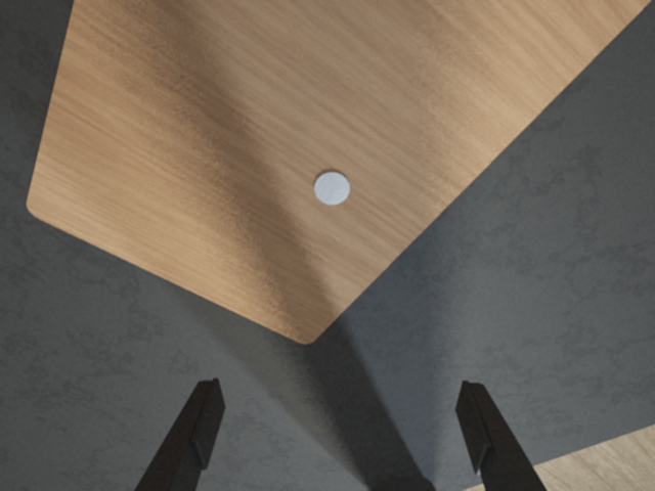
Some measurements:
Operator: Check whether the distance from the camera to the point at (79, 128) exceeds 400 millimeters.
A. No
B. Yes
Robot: A.
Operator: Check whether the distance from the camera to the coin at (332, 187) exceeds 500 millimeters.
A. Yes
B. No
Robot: B.
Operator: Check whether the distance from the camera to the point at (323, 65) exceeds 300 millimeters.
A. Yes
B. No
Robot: B.
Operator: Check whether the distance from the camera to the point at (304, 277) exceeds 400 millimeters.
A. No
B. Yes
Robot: A.
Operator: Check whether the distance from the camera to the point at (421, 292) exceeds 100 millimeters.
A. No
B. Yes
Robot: B.
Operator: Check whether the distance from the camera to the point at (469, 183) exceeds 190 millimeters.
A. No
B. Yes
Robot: B.
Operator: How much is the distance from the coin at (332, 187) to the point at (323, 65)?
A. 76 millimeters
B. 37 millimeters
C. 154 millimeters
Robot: A.
